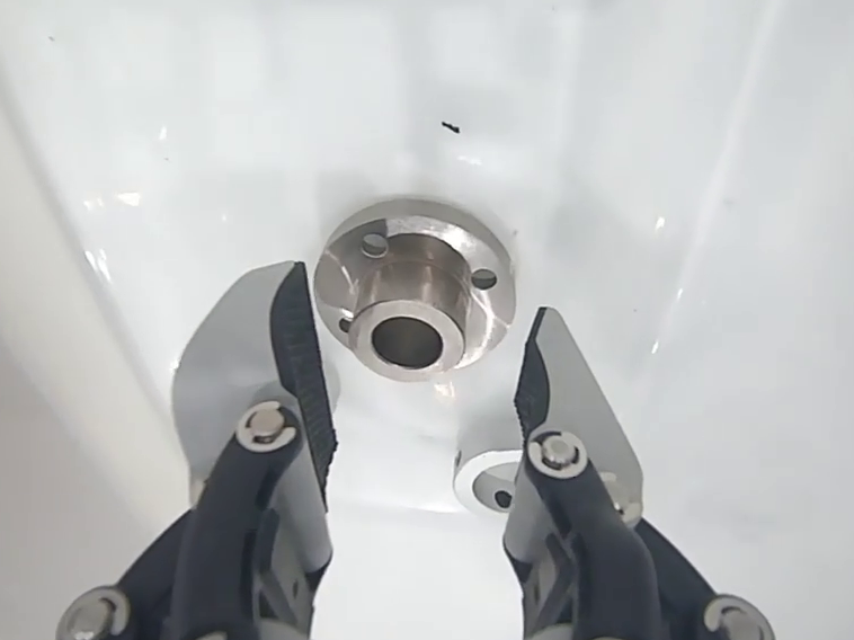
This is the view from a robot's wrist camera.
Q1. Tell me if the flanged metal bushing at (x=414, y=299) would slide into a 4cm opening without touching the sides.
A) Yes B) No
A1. B

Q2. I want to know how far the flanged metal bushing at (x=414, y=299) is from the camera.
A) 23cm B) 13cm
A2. B

